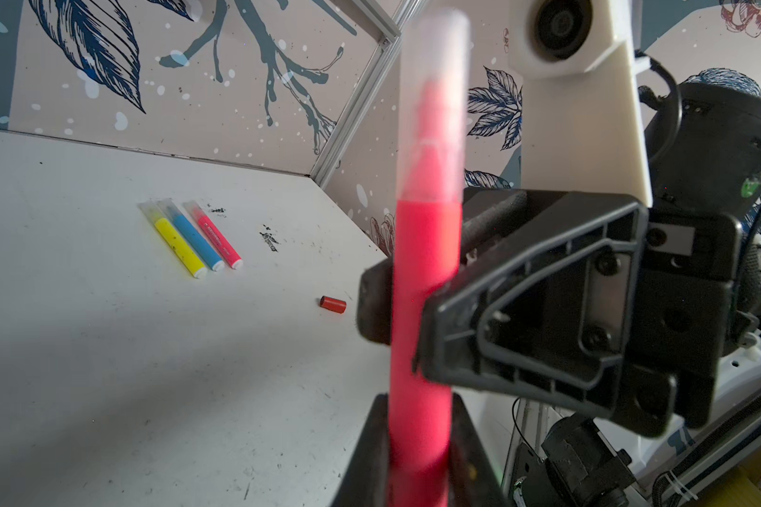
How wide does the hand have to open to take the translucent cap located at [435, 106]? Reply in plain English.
In reality, the translucent cap located at [435, 106] is 0.6 inches wide.
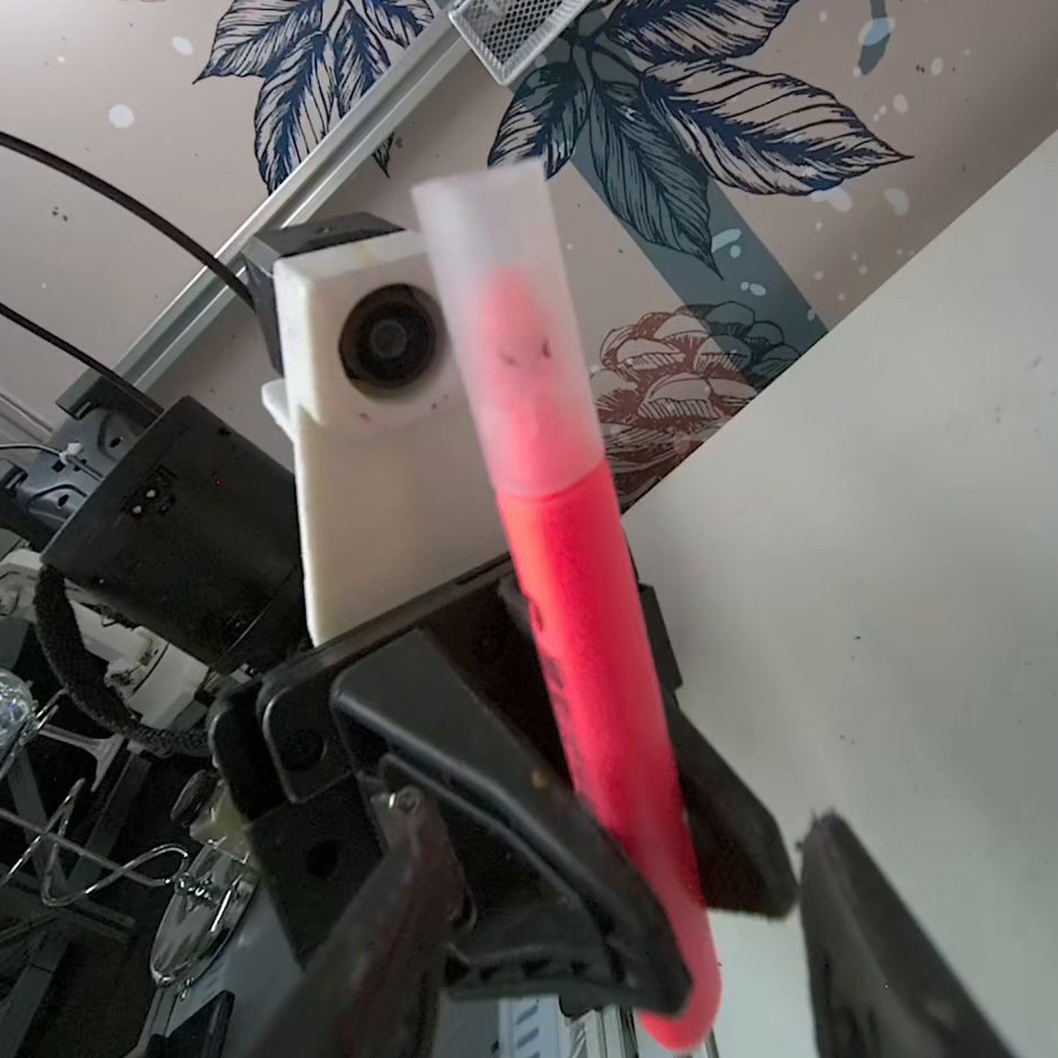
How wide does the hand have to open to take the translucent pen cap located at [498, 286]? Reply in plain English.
In reality, the translucent pen cap located at [498, 286] is 0.6 inches wide.
